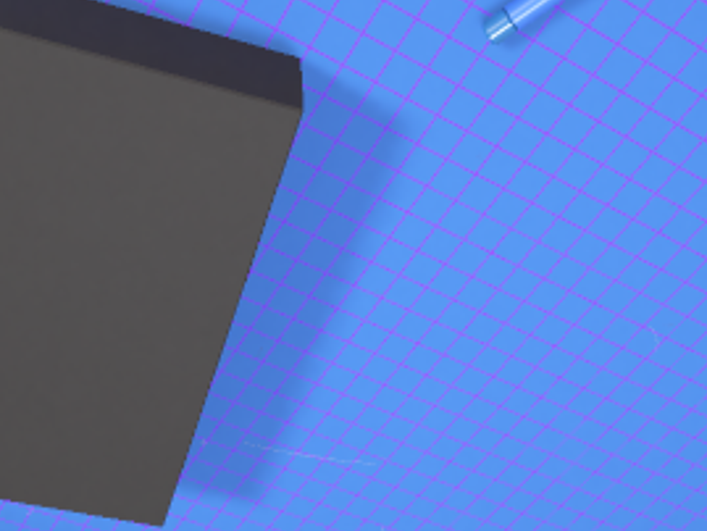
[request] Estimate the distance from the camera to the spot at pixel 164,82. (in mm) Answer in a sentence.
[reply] The z-distance from the camera to the spot at pixel 164,82 is 301 mm.
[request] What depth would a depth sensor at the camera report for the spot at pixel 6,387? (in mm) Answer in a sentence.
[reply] The camera depth at the spot at pixel 6,387 is 363 mm.
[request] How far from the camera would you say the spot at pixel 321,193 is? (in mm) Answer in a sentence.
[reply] The estimated depth of the spot at pixel 321,193 from the camera is 370 mm.
